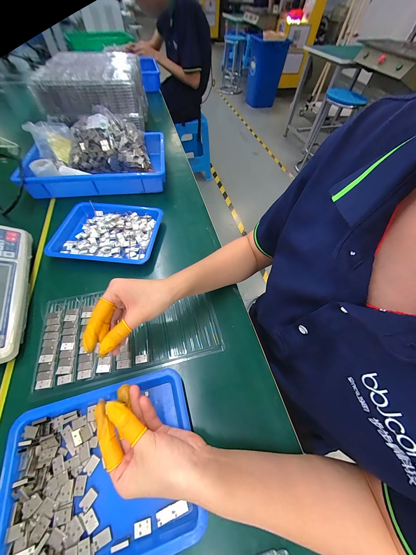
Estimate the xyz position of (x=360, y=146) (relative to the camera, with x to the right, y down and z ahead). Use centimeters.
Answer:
(14.6, -12.4, 19.2)

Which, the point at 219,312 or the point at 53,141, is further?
the point at 53,141

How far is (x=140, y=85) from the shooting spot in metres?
0.780

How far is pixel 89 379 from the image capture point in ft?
0.999

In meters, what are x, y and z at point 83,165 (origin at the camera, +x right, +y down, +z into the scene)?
(-0.349, -0.314, 0.567)

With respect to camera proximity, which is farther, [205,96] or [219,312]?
[205,96]

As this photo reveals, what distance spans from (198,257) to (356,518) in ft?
1.375

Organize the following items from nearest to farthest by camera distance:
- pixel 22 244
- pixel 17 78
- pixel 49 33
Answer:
1. pixel 22 244
2. pixel 49 33
3. pixel 17 78

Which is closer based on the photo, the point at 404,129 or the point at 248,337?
the point at 404,129

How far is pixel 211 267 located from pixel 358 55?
2.414 m

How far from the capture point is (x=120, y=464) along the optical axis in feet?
0.684

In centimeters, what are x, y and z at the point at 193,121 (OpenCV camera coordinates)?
(-10.9, -117.9, 153.0)

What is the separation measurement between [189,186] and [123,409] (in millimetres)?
562

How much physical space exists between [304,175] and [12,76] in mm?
1780

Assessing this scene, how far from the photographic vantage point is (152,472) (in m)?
0.196

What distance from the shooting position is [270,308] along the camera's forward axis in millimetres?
293

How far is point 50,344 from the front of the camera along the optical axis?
12.88 inches

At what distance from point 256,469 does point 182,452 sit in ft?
0.273

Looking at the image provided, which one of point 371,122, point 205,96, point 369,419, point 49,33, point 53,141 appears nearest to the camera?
point 369,419

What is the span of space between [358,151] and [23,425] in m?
0.493

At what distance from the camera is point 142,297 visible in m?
0.256

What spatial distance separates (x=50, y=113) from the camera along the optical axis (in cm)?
64.3

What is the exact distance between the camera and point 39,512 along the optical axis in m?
0.223
